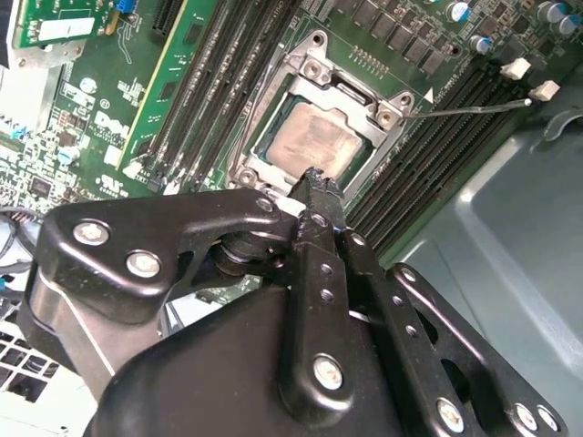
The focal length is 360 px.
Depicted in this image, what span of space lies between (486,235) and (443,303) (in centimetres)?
9.7

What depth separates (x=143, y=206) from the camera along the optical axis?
8.4 cm

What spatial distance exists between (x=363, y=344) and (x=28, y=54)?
0.150 metres

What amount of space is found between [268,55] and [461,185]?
0.443 feet

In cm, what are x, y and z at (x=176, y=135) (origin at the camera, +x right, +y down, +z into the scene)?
(-6.3, -4.6, 20.2)

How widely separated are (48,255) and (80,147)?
0.568 feet

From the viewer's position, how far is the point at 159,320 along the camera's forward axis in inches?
2.81

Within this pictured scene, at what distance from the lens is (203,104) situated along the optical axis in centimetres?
19.4

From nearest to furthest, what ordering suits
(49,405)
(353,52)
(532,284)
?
(532,284) < (353,52) < (49,405)

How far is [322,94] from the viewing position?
0.185m

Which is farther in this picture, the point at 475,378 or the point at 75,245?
the point at 475,378

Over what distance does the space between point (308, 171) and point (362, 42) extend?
0.240ft

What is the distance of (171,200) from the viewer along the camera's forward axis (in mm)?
92

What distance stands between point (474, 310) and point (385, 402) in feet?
0.404

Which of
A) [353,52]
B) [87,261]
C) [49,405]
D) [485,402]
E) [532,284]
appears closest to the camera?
[87,261]

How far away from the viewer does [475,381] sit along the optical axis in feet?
0.298

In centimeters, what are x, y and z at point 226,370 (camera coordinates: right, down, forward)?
(-1.1, 2.6, 6.1)

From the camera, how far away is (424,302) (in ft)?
0.354

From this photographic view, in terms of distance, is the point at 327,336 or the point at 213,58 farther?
the point at 213,58

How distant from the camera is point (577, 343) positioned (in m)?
0.128

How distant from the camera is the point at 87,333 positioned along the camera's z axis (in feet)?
0.204

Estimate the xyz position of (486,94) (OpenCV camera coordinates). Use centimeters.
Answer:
(10.3, -6.4, 18.8)

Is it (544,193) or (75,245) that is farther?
(544,193)
